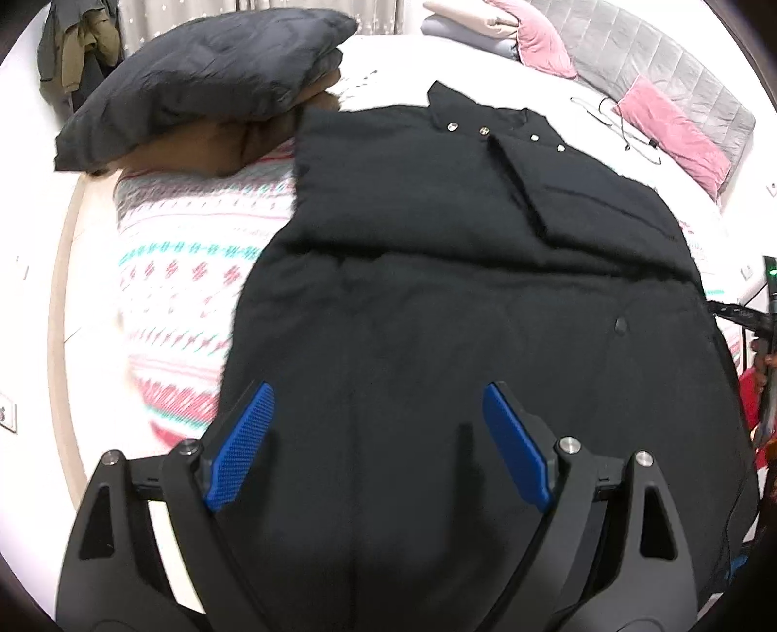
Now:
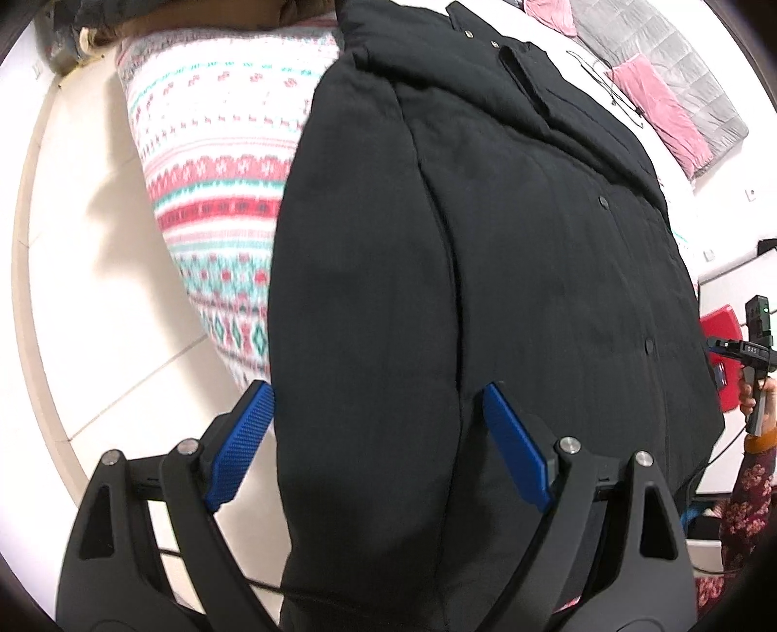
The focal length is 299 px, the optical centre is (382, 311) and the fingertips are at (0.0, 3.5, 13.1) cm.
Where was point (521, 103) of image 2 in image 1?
[507, 231]
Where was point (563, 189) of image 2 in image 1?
[562, 349]
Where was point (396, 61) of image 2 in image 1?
[337, 233]
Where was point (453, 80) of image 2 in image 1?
[412, 237]
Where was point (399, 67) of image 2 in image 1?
[341, 241]
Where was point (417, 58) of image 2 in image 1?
[365, 218]
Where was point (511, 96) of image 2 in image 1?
[493, 226]
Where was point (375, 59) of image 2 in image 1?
[311, 236]
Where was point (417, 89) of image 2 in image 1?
[367, 260]
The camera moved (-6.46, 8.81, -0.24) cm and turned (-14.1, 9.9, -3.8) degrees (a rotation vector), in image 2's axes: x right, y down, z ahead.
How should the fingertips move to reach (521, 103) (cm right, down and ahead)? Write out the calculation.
In image 1: (507, 231)
Lens distortion: too large to triangulate
Depth by eye: about 20.3 cm
Right of the camera: about 12.8 cm
Down from the camera: about -19.1 cm
Offset = (right, down, depth) - fingertips = (12.8, -19.1, 20.3) - (0.0, 3.5, 13.1) = (12.8, -22.6, 7.2) cm
If I closed now, would that point be between the fingertips? no
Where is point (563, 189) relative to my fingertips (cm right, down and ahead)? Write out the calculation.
In image 1: (562, 349)
Lens distortion: too large to triangulate
Depth by eye: about 20.1 cm
Right of the camera: about 15.2 cm
Down from the camera: about -10.2 cm
Offset = (right, down, depth) - fingertips = (15.2, -10.2, 20.1) - (0.0, 3.5, 13.1) = (15.2, -13.7, 7.0) cm
If I closed now, would that point be between the fingertips? no
